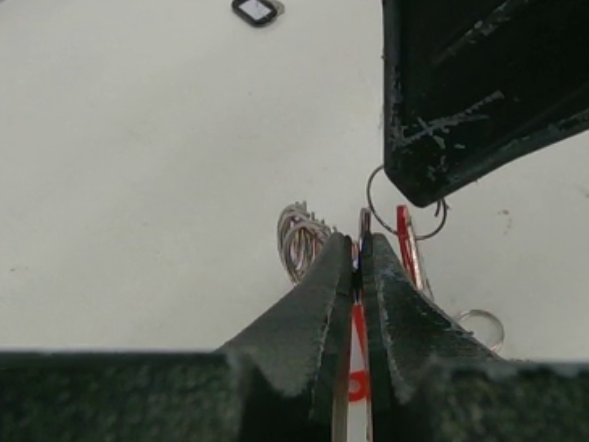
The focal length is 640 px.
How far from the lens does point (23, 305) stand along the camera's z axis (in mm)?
348

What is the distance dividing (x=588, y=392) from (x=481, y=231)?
11.23 inches

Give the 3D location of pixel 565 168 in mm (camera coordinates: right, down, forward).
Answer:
(142, -27, 318)

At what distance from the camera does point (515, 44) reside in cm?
10.1

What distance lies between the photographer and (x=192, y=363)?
0.036 meters

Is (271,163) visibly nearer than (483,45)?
No

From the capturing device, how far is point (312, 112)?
0.389 m

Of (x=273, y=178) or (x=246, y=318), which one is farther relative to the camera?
(x=273, y=178)

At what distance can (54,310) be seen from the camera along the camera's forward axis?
0.341 meters

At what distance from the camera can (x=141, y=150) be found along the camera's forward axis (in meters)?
0.402

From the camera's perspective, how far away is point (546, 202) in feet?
1.012

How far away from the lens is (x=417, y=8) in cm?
10.9

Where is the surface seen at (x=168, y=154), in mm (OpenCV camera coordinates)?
(-76, -42, 395)

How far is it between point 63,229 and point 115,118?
0.091 m

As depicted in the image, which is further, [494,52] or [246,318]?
[246,318]

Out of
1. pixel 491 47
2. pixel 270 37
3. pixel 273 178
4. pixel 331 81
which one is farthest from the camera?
pixel 270 37

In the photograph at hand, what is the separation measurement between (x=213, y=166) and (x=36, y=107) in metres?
0.160

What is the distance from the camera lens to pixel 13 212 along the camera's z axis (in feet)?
1.293

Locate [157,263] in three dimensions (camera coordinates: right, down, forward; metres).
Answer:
(-0.071, 0.022, 0.344)

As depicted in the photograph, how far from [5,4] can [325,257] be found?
1.782ft

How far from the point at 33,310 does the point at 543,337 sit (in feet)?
0.828

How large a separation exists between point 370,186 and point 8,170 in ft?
0.773

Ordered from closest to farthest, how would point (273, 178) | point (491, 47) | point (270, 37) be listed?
point (491, 47), point (273, 178), point (270, 37)
